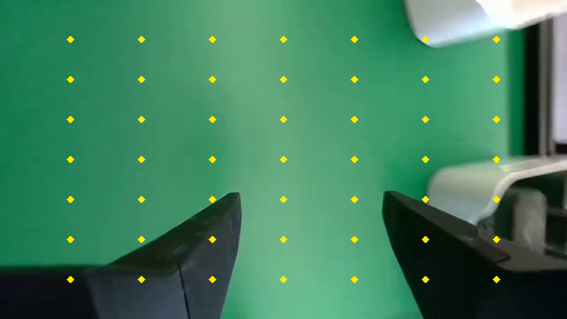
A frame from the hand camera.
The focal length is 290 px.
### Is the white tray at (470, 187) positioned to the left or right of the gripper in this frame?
right

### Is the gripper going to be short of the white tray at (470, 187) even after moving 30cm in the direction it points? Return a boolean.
false

